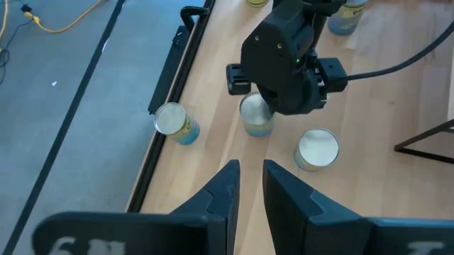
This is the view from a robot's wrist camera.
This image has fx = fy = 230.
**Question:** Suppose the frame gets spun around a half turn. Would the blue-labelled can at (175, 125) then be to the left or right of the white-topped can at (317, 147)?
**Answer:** right

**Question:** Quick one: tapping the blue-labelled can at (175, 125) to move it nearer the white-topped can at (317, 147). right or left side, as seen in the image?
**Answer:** left

